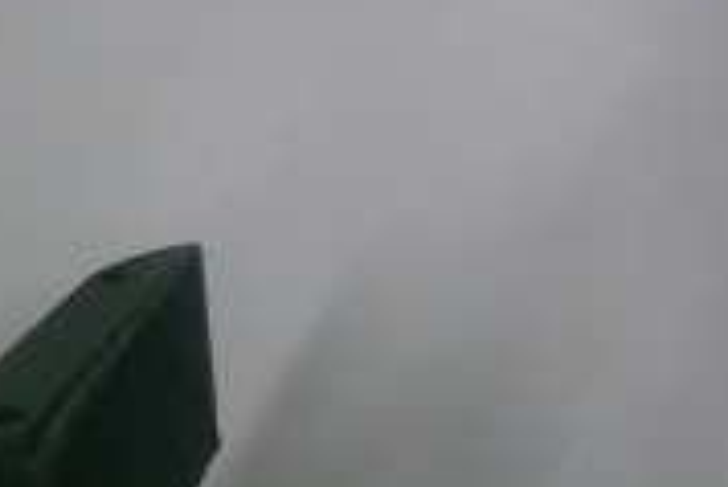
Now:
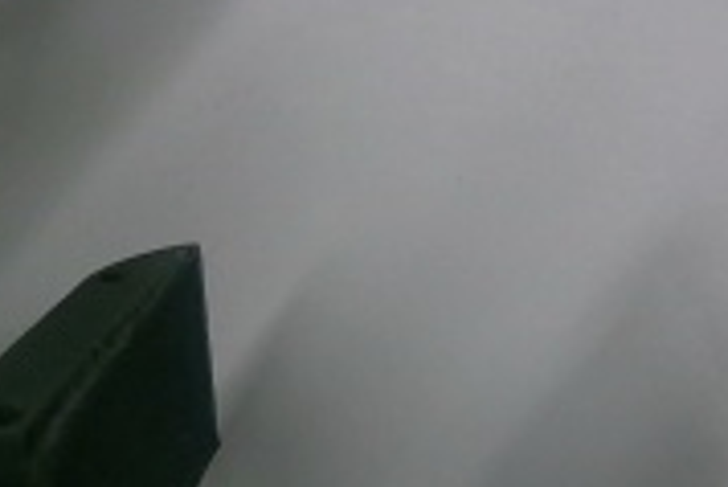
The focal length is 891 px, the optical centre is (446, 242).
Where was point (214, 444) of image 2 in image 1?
on the gripper
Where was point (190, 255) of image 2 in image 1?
on the gripper
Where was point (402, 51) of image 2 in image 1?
out of view
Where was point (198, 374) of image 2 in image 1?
on the gripper
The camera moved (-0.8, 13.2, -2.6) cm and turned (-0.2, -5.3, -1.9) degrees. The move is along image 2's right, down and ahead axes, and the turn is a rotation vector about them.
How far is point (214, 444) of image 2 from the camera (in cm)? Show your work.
Match in image 1: it moves with the camera, so can't triangulate
Depth ≈ 11.2 cm
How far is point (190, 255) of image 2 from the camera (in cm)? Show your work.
Match in image 1: it moves with the camera, so can't triangulate
Depth ≈ 9.1 cm
